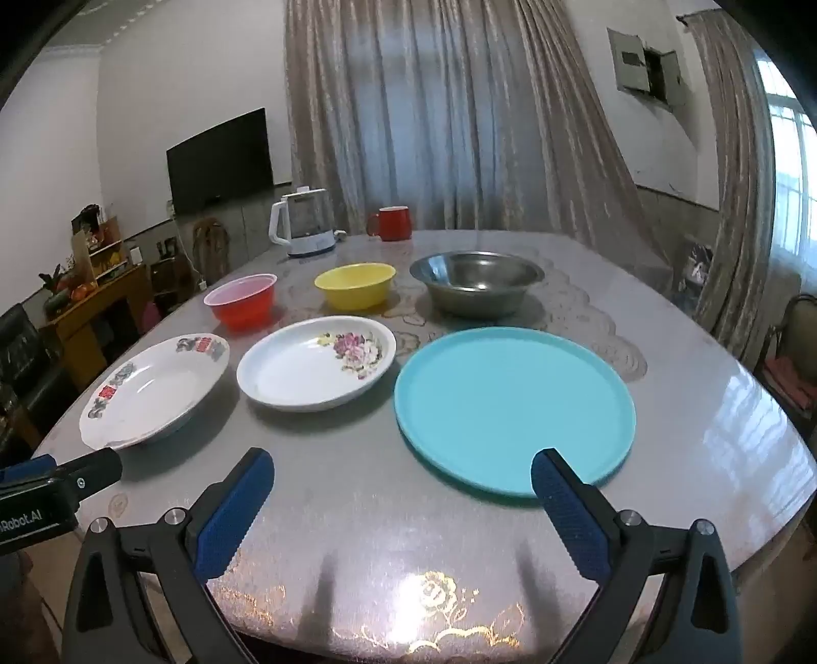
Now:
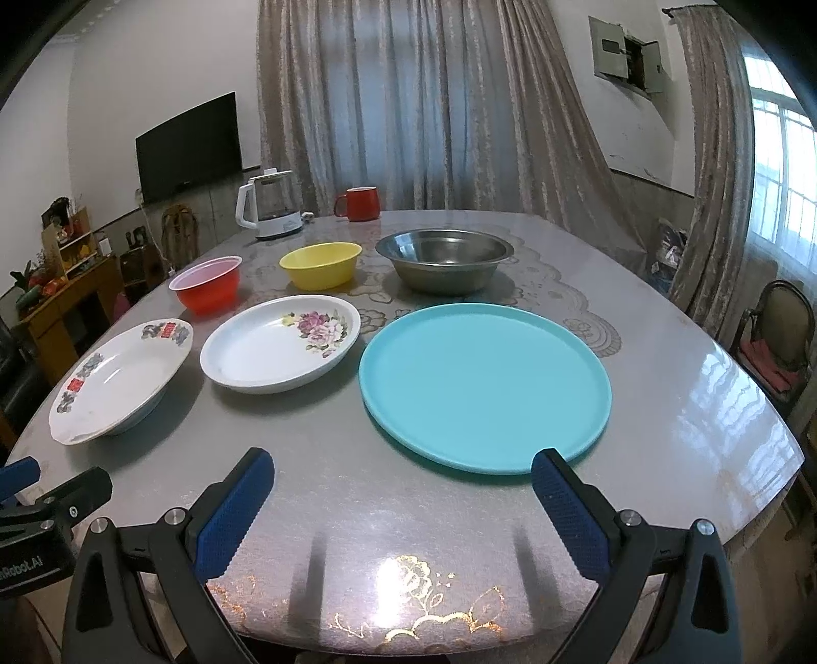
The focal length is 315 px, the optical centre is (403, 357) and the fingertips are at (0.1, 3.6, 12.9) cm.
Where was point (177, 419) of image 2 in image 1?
[211, 433]
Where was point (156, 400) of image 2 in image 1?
[191, 413]
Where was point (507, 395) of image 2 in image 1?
[535, 419]
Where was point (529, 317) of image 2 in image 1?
[557, 341]
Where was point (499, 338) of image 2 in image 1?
[528, 362]
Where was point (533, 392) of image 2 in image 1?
[560, 416]
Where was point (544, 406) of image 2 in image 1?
[570, 430]
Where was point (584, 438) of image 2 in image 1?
[608, 463]
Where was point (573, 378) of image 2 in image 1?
[599, 402]
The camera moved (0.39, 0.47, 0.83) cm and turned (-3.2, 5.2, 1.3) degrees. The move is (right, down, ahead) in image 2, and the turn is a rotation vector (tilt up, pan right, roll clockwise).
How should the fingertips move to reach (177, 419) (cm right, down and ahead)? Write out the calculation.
Same point in image 1: (211, 433)
Lens distortion: too large to triangulate
Depth ≈ 21.7 cm
Right of the camera ≈ -19.5 cm
Down from the camera ≈ 5.4 cm
Offset = (right, down, depth) − fingertips = (-19.5, 5.4, 21.7) − (0.1, 3.6, 12.9) = (-19.6, 1.8, 8.8) cm
If I closed now, would that point be between the fingertips? no
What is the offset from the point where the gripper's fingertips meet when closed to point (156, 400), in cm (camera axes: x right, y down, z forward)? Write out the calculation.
Same point in image 1: (191, 413)
Lens distortion: too large to triangulate
Depth ≈ 20.5 cm
Right of the camera ≈ -21.0 cm
Down from the camera ≈ 3.7 cm
Offset = (right, down, depth) − fingertips = (-21.0, 3.7, 20.5) − (0.1, 3.6, 12.9) = (-21.1, 0.1, 7.6) cm
If I closed now, would that point be between the fingertips? no
